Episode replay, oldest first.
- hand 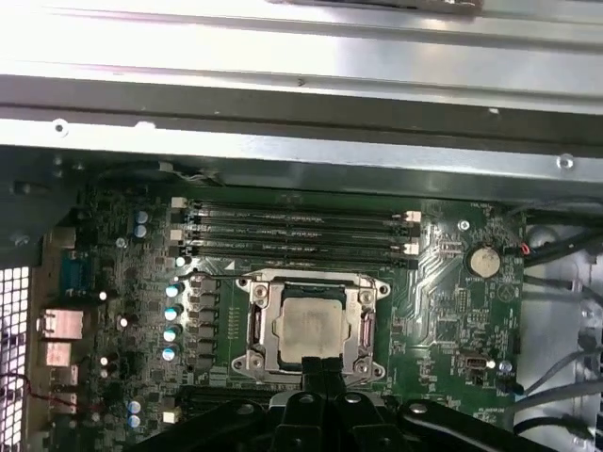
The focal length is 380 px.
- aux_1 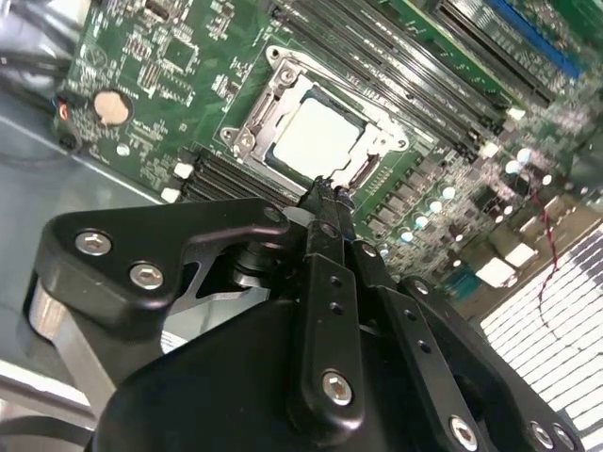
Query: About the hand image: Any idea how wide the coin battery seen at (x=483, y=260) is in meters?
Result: 0.023 meters.
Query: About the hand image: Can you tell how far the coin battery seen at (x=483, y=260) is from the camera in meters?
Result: 0.247 meters.
